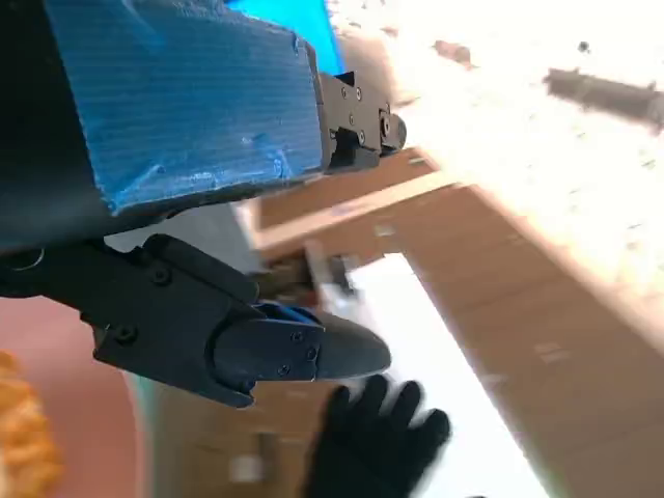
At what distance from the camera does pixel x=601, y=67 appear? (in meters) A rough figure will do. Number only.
2.63

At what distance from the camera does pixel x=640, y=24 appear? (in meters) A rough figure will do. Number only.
2.35

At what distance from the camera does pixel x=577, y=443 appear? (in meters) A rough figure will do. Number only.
1.82

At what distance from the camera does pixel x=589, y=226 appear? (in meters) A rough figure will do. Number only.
2.93

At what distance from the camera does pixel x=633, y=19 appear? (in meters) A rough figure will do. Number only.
2.38

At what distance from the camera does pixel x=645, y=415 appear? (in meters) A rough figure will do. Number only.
1.86

